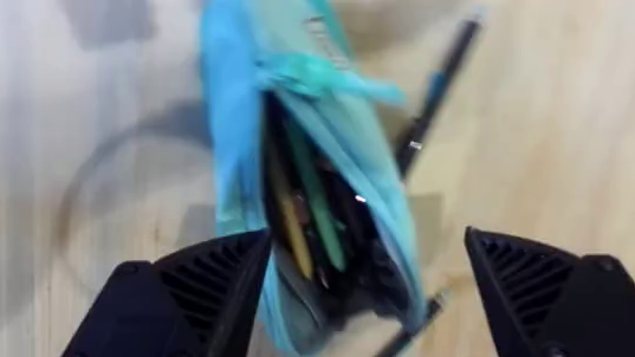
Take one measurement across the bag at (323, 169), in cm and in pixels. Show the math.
True size ≈ 9.6 cm
Edges: (216, 182), (394, 162)
Size in pixels = sqrt((394 - 216)^2 + (182 - 162)^2) = 179 px
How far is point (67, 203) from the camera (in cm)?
27.5
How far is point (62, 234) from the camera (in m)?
0.28
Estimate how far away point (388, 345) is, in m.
0.35
